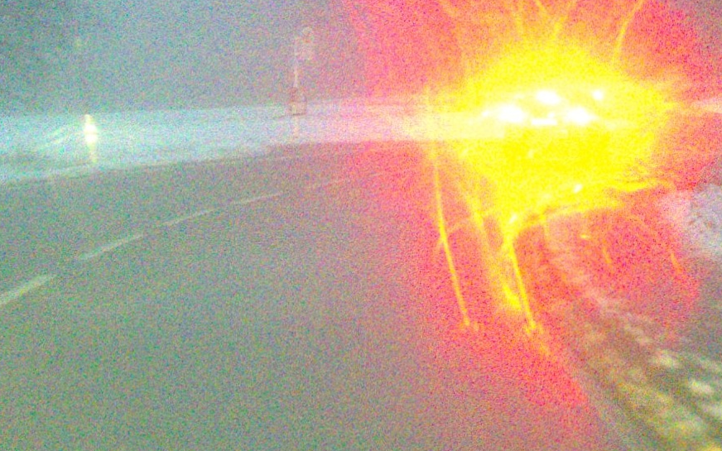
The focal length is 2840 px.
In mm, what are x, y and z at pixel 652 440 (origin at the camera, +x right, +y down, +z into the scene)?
(1275, 937, 12577)

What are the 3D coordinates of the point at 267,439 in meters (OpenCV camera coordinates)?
(-0.40, 0.89, 11.95)

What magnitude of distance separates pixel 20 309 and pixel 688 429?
6.17 meters

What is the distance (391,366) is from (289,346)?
931 mm

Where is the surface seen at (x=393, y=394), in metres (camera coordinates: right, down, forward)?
(0.16, 0.83, 14.16)

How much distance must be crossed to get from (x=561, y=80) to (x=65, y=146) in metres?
11.4

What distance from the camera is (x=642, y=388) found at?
14327mm

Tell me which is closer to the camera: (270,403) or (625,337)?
(270,403)

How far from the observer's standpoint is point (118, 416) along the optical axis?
12.8 m

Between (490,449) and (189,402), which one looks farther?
(189,402)

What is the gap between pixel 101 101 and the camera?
47926 mm

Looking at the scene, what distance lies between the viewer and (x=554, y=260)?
25.0 metres

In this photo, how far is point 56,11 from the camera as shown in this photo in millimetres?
58687

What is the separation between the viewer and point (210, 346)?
16.0m

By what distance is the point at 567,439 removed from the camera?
12.8m

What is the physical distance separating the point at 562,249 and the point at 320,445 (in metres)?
14.7

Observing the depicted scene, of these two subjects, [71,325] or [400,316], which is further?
[400,316]

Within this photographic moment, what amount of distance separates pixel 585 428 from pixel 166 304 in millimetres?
6437

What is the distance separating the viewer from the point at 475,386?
14402mm

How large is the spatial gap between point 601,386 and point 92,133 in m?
34.0

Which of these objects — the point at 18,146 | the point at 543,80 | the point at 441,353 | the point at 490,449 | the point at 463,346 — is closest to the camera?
the point at 490,449

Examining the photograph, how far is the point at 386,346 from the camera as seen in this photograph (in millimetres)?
16505

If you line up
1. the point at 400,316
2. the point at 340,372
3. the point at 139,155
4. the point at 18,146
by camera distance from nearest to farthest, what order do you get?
the point at 340,372, the point at 400,316, the point at 139,155, the point at 18,146
